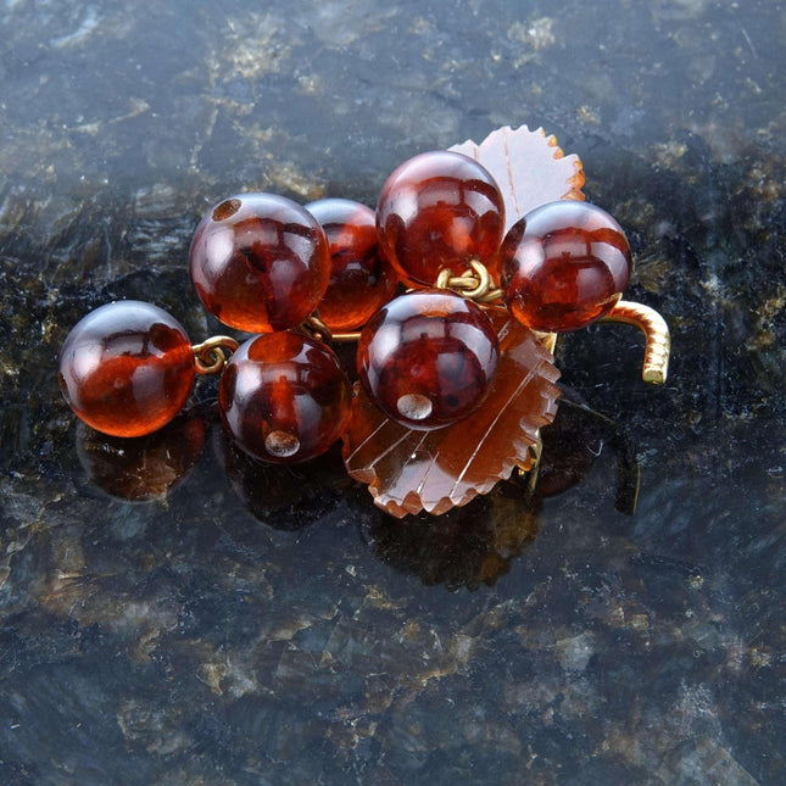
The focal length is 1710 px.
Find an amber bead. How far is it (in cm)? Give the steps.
Pixel: (260, 262)
Edge pixels: (202, 219), (317, 304)
Span in the image = √((317 - 202)² + (304 - 219)²) = 143 px
Real span ≈ 1.2 cm
Depth = focal length × real span / span in the image = 1710 × 1.2 / 143 = 14.3 cm
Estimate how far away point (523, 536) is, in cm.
14.6
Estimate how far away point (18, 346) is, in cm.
15.5
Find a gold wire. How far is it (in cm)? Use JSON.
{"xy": [212, 354], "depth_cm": 15.3}
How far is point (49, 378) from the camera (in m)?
0.15
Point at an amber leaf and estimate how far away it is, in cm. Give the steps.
Pixel: (461, 444)
Edge pixels: (371, 490), (556, 371)
Span in the image = √((556 - 371)² + (490 - 371)²) = 220 px
Real span ≈ 1.9 cm
Depth = focal length × real span / span in the image = 1710 × 1.9 / 220 = 14.8 cm
